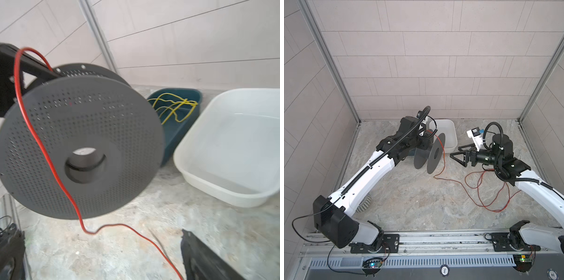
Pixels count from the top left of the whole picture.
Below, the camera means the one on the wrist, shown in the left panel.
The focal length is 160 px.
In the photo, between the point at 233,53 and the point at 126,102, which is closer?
the point at 126,102

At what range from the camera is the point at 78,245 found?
1.155 feet

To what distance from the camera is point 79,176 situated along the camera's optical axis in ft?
0.60

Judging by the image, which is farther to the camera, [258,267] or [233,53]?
[233,53]

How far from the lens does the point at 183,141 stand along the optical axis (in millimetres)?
383

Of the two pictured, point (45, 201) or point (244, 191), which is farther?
point (244, 191)

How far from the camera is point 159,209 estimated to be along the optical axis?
36.3 cm

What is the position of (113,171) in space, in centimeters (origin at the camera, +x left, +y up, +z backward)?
(3.5, -3.7, -19.6)

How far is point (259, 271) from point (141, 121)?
0.908 feet

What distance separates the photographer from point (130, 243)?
1.083 feet

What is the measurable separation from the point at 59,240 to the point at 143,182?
1.068 feet

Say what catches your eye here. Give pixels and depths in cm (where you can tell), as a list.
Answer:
- thin yellow wire (184, 103)
- dark grey perforated spool (103, 121): 15.8 cm
- red-orange wire (54, 173)

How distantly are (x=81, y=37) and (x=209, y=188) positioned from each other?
0.72 metres

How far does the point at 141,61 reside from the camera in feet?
2.26

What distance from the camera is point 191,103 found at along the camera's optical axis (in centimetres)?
44.4

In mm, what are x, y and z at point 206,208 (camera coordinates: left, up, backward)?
(-125, -127, -344)

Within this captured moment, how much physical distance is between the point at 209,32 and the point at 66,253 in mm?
654

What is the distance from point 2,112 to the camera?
14.1 cm
